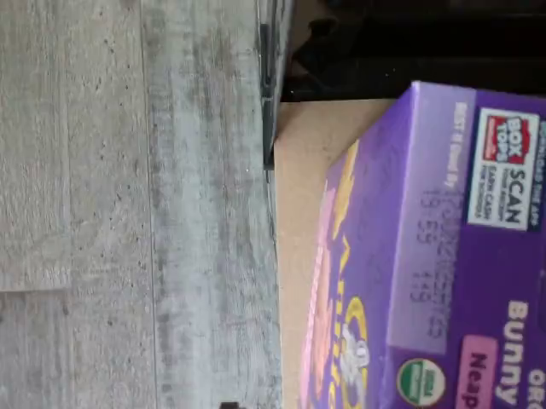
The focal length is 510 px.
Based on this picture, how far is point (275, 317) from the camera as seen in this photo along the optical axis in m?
0.379

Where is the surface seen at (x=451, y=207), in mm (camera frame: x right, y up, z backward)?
(36, 1, -109)

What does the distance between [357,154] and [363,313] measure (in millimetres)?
65

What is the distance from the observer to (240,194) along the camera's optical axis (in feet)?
1.252

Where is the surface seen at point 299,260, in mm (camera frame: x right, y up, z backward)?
(11, -28, -309)

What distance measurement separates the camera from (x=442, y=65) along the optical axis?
10.43 inches

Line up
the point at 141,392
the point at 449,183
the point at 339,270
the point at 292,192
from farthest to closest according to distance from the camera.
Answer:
the point at 141,392
the point at 292,192
the point at 339,270
the point at 449,183

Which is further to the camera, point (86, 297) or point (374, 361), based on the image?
point (86, 297)

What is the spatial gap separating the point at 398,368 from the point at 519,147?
0.053 meters

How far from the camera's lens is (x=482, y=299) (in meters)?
0.108

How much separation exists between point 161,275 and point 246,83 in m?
0.156

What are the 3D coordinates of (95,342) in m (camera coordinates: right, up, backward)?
(-0.132, -0.092, -0.370)

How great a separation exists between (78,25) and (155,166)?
0.117 m

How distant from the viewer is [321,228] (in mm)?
261

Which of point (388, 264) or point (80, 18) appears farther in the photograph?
point (80, 18)

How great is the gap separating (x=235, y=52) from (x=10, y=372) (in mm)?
282

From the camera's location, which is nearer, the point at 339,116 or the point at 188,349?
the point at 339,116

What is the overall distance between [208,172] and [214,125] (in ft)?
0.116

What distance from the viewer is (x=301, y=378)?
27.3 cm

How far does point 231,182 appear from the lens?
0.382m

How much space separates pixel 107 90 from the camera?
37.9 centimetres

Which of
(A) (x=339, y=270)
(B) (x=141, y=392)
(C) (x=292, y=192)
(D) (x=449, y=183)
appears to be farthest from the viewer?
(B) (x=141, y=392)

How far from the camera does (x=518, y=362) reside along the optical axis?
0.107 metres
